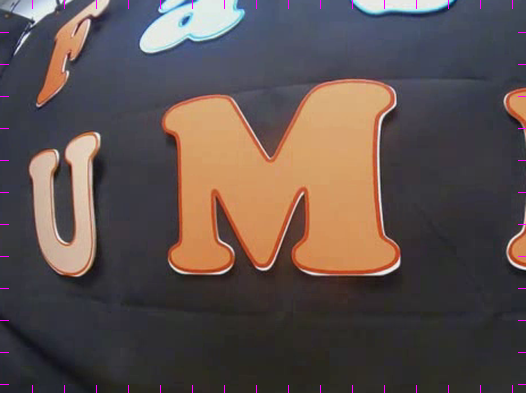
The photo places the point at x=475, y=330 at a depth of 38cm.
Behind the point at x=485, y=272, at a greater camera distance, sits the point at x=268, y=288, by 11cm.
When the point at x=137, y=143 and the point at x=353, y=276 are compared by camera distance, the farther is the point at x=137, y=143.
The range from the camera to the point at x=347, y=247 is 46cm.
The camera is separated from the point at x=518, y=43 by 38cm.
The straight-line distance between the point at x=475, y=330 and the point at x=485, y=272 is 9cm.
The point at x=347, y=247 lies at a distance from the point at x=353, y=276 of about 4cm.
